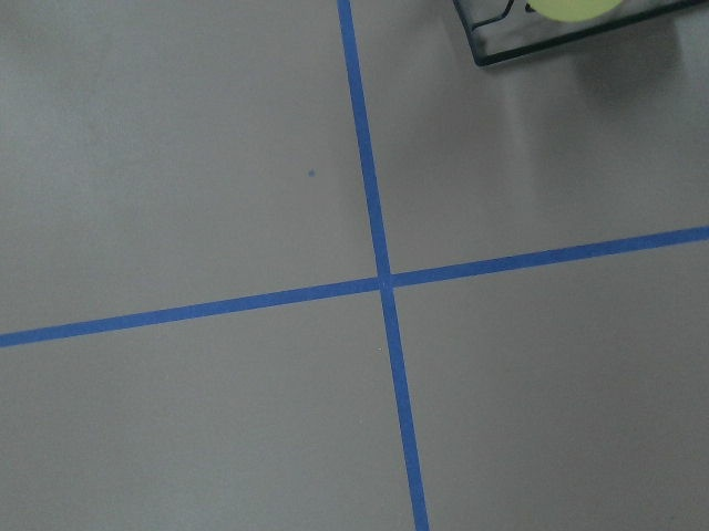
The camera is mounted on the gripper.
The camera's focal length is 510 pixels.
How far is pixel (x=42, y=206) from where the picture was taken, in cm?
42 cm.

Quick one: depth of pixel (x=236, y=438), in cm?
39 cm.

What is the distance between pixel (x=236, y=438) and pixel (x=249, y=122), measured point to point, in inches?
10 in.

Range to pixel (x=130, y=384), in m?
0.40 m.

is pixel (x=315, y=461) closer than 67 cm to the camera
Yes.

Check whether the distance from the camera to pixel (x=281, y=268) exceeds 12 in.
Yes.

